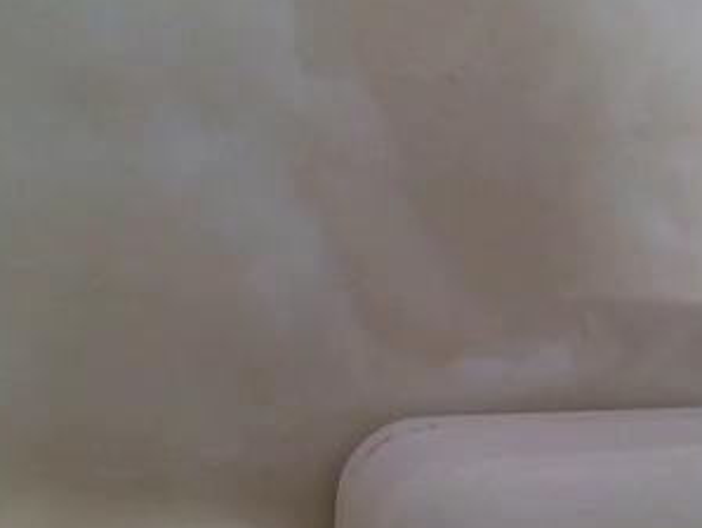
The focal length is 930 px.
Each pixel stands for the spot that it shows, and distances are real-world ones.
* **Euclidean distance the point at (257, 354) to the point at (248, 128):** 2.1 cm
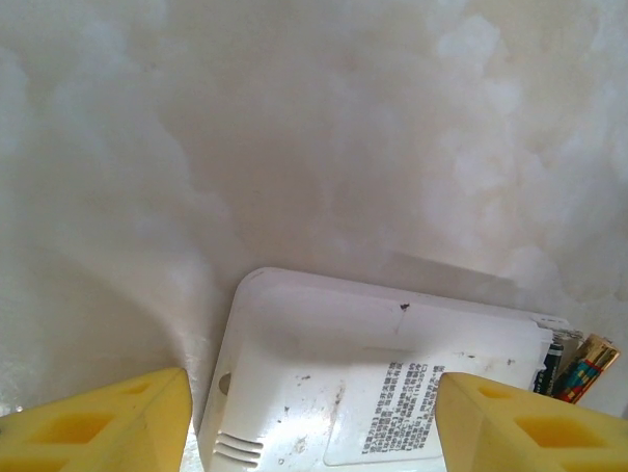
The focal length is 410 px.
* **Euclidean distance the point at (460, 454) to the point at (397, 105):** 8.2 cm
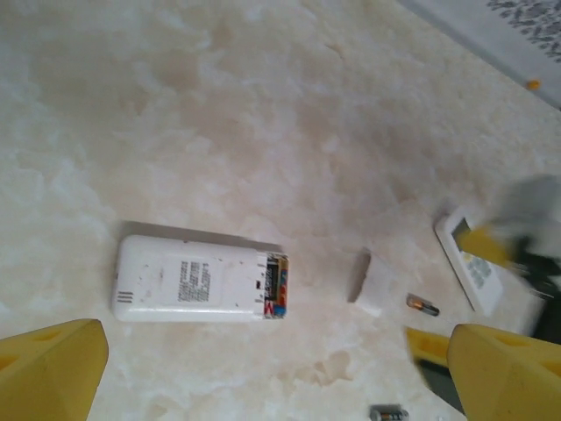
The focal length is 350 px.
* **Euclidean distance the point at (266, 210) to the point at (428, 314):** 22.3 cm
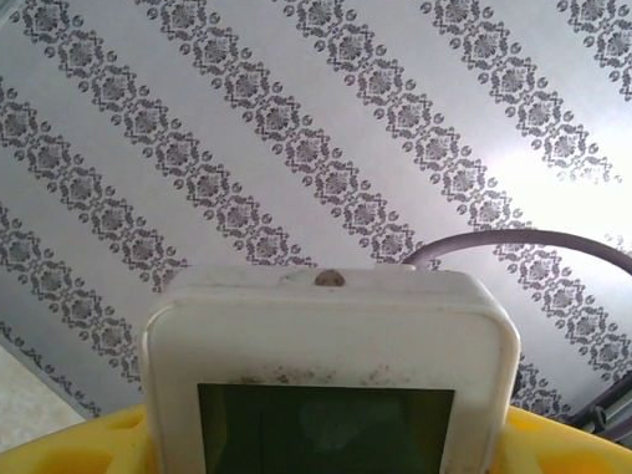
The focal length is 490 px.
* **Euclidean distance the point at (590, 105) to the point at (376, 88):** 29.6 cm
